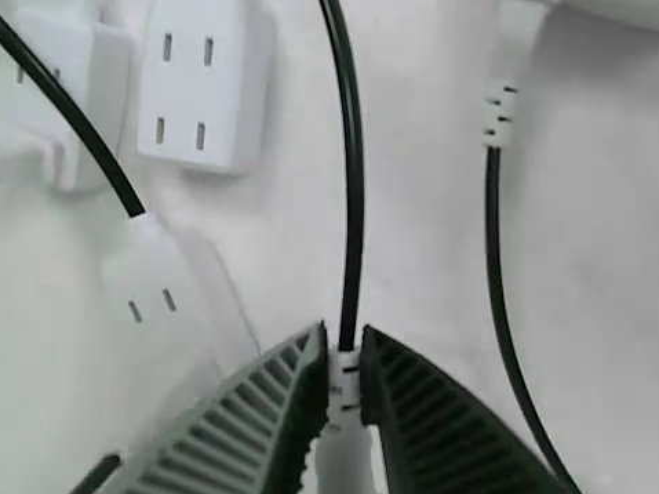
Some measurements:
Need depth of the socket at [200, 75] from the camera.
Maybe 0.148 m.
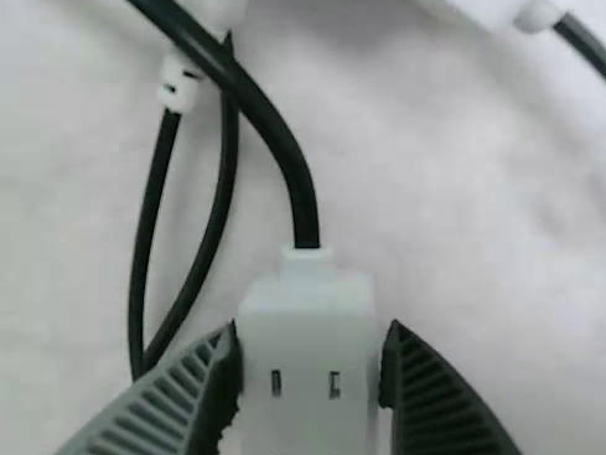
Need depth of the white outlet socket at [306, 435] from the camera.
Maybe 0.121 m.
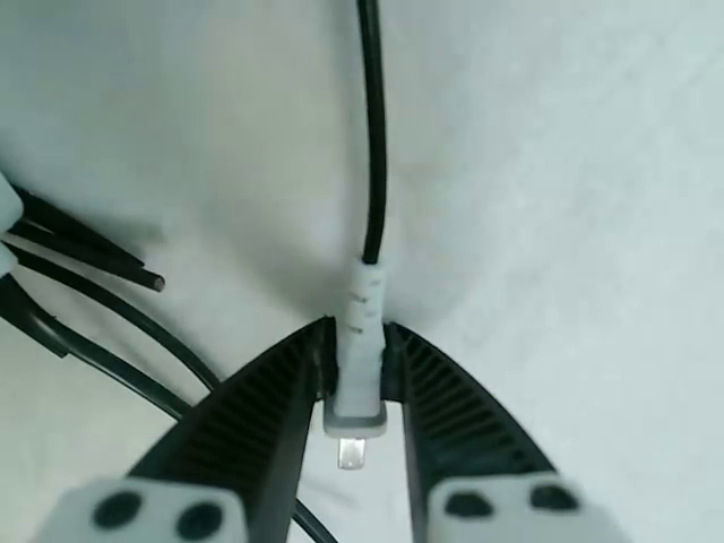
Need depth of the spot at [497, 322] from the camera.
Maybe 0.124 m.
